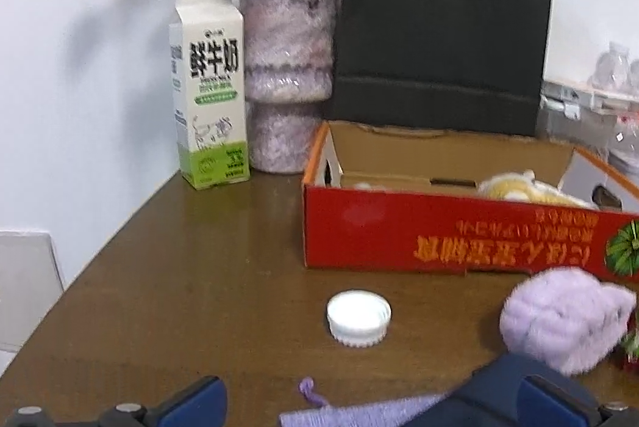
Which one could be packed into the other's tight-fitting case, the black paper bag at [441, 38] or the white cap at [357, 316]?
(a) the white cap (b) the black paper bag
-> a
If the yellow plush toy were put where the lilac fluffy headband is and the lilac fluffy headband where the yellow plush toy is, would the lilac fluffy headband be moving toward the camera?
(a) yes (b) no
-> b
To approach the yellow plush toy from the side facing the white cap at [357, 316], do I come in from the right or left, in the camera view?
(a) left (b) right
-> a
Starting at the camera, which would the arm touch after the longer straight move, the yellow plush toy or the lilac fluffy headband?
(a) the lilac fluffy headband (b) the yellow plush toy
-> b
If the robot shifts sideways to the camera's right, does it go away from or toward the yellow plush toy?
(a) away from (b) toward
-> b
